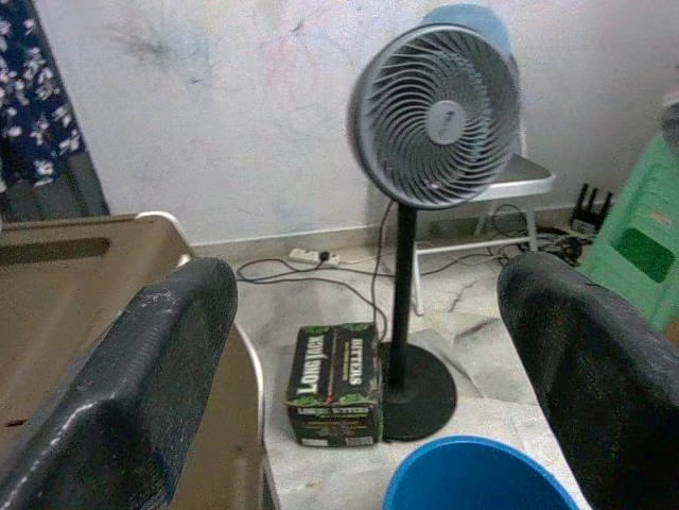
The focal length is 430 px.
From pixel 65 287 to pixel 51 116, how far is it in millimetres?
877

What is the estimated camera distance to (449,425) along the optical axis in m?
0.969

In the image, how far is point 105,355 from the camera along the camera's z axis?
60 mm

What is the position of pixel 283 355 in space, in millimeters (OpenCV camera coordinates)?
(-157, 262, 1149)

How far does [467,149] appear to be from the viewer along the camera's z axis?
2.122ft

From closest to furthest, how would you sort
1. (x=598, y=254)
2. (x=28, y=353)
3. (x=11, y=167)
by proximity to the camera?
(x=28, y=353) < (x=11, y=167) < (x=598, y=254)

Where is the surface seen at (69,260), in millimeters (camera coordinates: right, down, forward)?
(-203, 3, 319)

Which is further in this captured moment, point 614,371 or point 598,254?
point 598,254

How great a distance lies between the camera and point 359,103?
23.37 inches

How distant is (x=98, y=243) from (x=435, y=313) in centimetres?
107.2

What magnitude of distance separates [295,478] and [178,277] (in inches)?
36.35

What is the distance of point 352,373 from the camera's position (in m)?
0.914

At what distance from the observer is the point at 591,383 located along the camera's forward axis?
6.9 cm

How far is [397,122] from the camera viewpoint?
24.11 inches

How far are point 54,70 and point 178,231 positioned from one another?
3.648 ft

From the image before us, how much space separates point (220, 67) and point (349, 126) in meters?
0.798

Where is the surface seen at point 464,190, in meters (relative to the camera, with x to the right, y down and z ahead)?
(0.185, -0.100, 0.661)

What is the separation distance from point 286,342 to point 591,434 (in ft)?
3.792

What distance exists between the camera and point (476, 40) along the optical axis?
596 mm

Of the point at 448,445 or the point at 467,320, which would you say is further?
the point at 467,320

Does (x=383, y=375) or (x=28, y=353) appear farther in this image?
(x=383, y=375)

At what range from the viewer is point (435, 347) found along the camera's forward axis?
116.2 centimetres

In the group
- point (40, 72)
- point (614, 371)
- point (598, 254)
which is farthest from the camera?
point (598, 254)
